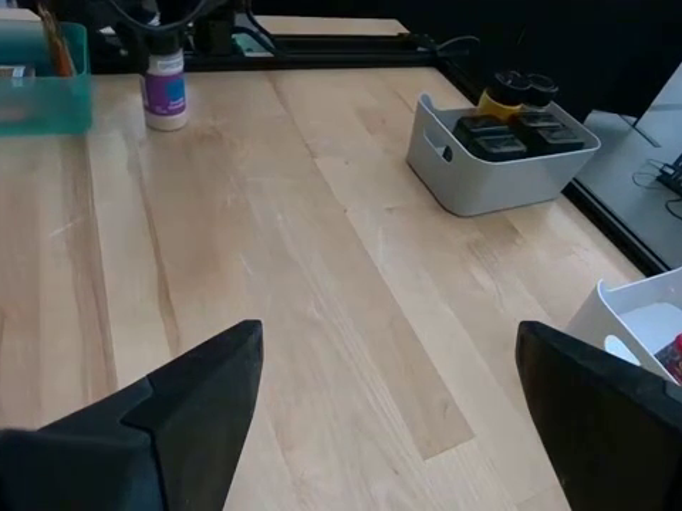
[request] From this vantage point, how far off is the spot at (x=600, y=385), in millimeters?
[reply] 75 mm
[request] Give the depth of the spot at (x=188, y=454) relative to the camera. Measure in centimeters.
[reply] 7 cm
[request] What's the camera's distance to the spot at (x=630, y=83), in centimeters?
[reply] 256 cm
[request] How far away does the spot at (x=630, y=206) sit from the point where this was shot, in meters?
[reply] 2.19 m
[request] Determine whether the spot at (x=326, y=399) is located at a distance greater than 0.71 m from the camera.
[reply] no
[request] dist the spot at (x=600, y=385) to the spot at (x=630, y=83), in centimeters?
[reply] 312 cm
